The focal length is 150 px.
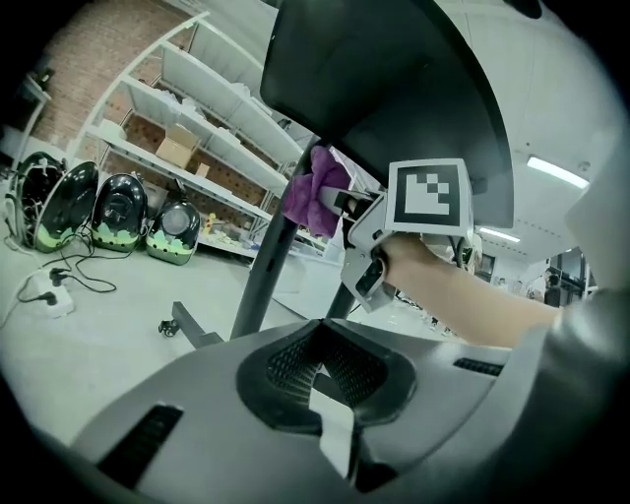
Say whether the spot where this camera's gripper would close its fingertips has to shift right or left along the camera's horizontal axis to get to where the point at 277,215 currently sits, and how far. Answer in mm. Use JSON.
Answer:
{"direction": "left", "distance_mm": 74}

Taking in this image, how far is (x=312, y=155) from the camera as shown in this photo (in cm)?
21.0

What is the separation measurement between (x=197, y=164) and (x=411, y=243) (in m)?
2.077

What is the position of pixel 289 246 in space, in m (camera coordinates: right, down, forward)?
(-0.047, -0.005, 0.248)

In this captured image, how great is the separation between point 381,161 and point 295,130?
2190 millimetres

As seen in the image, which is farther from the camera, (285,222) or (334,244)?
(334,244)

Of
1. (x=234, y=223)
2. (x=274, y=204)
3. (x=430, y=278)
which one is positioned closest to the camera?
(x=430, y=278)

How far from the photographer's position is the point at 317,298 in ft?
2.700

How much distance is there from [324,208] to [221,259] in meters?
1.545

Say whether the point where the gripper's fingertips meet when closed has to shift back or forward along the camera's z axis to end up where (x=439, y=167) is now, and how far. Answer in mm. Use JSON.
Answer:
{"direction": "back", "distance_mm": 21}

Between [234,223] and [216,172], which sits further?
[234,223]

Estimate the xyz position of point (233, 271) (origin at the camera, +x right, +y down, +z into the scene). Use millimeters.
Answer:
(-749, 194, 1219)

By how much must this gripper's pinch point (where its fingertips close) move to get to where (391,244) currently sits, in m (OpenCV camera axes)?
(0.064, -0.058, 0.027)

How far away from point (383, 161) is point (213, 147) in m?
1.745

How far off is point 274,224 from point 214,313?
0.597 meters

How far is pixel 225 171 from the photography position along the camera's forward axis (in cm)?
154.7

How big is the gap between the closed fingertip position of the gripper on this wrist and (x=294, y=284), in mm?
948

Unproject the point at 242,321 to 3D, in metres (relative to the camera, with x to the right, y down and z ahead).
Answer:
(-0.131, 0.126, 0.229)

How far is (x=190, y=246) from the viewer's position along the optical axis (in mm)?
797

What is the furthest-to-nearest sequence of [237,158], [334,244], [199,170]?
[334,244] → [237,158] → [199,170]

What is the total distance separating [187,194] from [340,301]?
194.2cm

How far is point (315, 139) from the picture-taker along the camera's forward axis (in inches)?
9.36

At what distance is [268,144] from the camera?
1.589 meters

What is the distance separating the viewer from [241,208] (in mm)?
1768

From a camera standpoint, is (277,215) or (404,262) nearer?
(404,262)

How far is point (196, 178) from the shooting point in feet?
2.925

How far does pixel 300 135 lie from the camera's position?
1.838m
